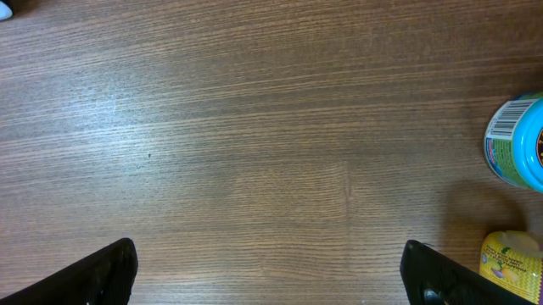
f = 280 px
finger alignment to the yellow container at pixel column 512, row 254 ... right 15.9 cm, then down 6.5 cm
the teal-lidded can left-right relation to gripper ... right
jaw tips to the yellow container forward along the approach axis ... 6.4 cm
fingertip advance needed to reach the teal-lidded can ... 9.7 cm
